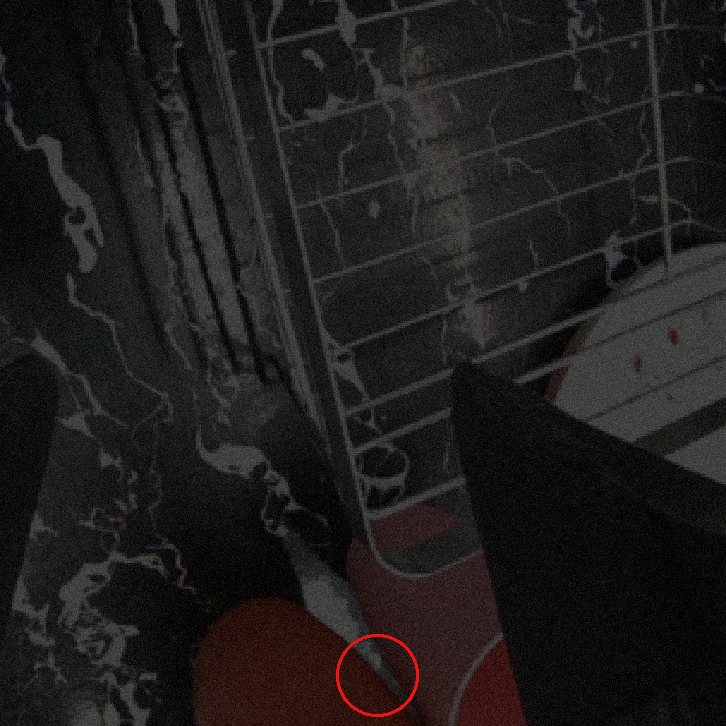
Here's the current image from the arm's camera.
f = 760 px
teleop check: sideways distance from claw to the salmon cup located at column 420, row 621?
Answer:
6 centimeters right
